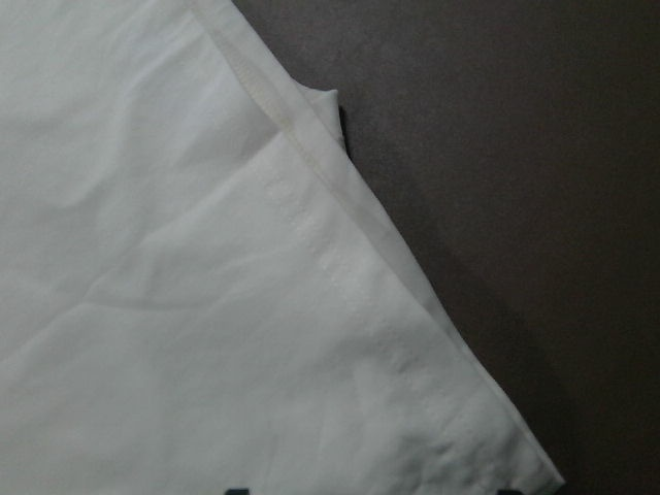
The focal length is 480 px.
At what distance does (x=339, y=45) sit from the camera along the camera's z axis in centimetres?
20.9

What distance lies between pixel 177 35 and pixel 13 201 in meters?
0.112

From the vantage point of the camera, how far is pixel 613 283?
0.512ft

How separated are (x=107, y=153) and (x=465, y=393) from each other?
186 mm

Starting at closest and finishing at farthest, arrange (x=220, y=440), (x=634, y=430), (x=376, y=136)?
(x=634, y=430), (x=220, y=440), (x=376, y=136)

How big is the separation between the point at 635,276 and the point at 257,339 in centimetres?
13.2

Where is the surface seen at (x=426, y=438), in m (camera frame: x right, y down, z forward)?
(0.031, 0.064, 0.157)

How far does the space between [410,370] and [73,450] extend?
0.134 meters

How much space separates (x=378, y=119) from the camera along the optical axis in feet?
0.638

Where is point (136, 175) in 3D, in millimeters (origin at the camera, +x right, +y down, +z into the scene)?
(-88, -32, 214)

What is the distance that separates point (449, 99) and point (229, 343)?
12.8cm

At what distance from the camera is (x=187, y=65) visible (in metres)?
0.225

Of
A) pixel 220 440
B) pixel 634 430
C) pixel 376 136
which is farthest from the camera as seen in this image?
pixel 376 136

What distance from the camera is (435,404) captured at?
0.159 meters

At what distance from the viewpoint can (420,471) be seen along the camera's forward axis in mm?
155

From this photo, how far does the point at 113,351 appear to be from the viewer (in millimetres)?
193

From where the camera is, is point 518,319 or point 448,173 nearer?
point 518,319

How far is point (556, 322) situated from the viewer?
15.7 centimetres

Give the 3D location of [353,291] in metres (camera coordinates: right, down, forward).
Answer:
(0.008, 0.017, 0.175)

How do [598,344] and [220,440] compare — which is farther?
[220,440]

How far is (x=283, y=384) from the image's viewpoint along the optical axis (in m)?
0.173

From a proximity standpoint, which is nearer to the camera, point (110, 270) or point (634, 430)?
point (634, 430)

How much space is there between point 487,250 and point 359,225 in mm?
47
